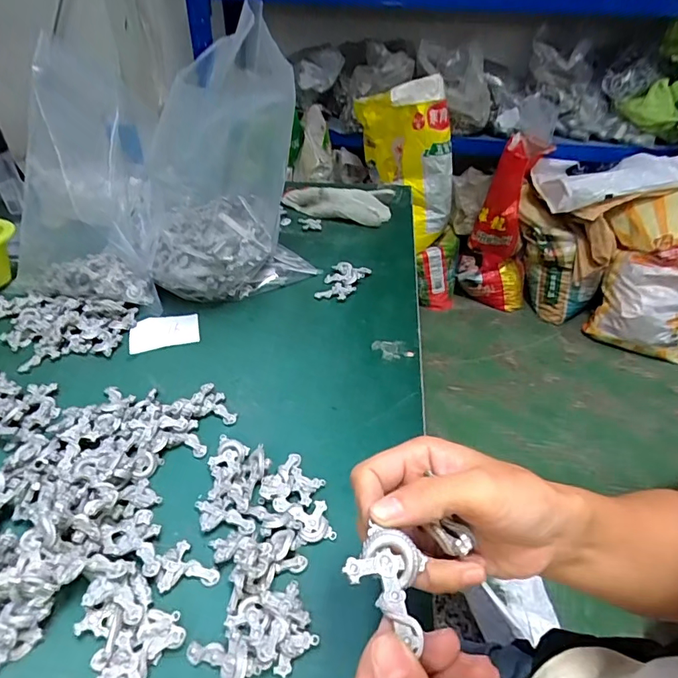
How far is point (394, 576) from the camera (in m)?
0.18
